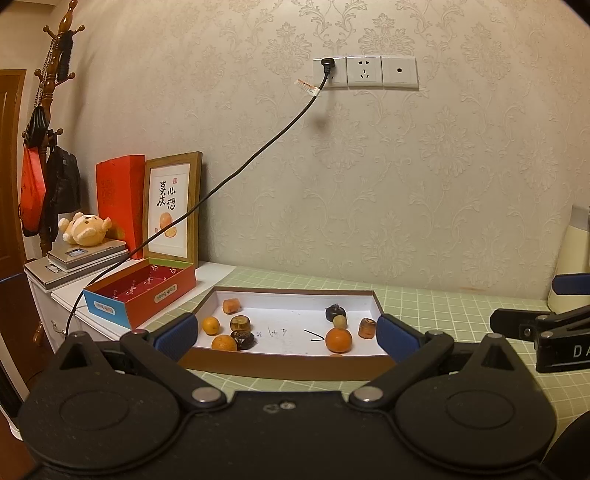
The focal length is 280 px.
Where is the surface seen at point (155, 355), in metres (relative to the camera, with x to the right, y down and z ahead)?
(-0.043, 0.034, 0.076)

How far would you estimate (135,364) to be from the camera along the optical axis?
0.245 feet

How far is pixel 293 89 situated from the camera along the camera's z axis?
2.065 feet

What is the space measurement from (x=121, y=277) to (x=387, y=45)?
889 millimetres

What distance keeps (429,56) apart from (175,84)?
30.63 inches

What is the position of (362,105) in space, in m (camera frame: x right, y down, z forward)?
(0.173, -0.351, 0.584)

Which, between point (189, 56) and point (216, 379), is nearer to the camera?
point (216, 379)

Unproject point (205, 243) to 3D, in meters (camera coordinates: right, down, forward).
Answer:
(-0.274, -0.023, 0.855)

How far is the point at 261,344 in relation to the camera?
17.27 inches

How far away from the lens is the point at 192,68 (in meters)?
0.709

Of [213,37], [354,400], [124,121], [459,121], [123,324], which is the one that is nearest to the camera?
[354,400]

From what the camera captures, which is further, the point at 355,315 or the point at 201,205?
the point at 201,205

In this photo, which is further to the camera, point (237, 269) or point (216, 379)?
point (237, 269)

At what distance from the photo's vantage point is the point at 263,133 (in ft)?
2.272

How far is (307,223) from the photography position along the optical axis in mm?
717

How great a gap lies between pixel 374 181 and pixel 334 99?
0.748 feet

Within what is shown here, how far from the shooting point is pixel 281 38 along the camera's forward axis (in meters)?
0.593

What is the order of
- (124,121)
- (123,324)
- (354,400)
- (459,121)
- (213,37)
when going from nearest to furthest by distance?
(354,400) < (123,324) < (459,121) < (213,37) < (124,121)

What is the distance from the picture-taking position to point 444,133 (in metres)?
0.531

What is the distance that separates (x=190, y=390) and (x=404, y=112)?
2.226 ft

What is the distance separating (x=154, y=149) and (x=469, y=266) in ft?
3.425

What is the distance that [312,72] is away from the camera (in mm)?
598

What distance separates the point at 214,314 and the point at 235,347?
0.501 feet
